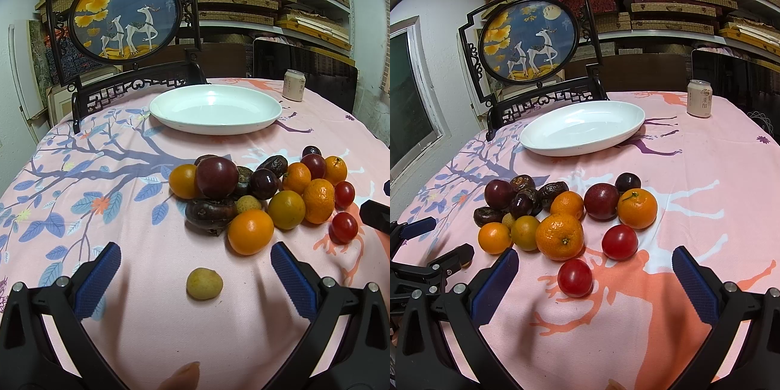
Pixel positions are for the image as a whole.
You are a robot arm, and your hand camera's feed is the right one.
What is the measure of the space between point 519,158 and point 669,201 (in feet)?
0.928

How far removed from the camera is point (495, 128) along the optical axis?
1.758 feet

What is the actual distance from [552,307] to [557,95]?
56.5 cm

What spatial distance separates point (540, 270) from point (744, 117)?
59.2cm

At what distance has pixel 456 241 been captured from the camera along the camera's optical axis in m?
0.217

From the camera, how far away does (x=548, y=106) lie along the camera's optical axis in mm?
549

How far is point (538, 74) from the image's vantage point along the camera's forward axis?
1.510 ft

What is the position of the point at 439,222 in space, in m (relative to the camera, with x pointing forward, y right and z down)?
(0.260, -0.269, 0.048)

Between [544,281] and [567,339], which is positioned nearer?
[567,339]

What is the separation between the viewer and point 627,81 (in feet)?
3.345

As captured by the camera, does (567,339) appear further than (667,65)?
No

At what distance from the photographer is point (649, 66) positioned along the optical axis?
2.957 ft

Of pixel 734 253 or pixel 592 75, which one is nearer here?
pixel 734 253

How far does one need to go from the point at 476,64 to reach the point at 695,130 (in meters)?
0.636

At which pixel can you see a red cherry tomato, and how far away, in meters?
[574, 278], 0.134 meters

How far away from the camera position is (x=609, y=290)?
0.141 m

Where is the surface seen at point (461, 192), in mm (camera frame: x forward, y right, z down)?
(312, -250, -5)

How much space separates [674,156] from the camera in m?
0.258
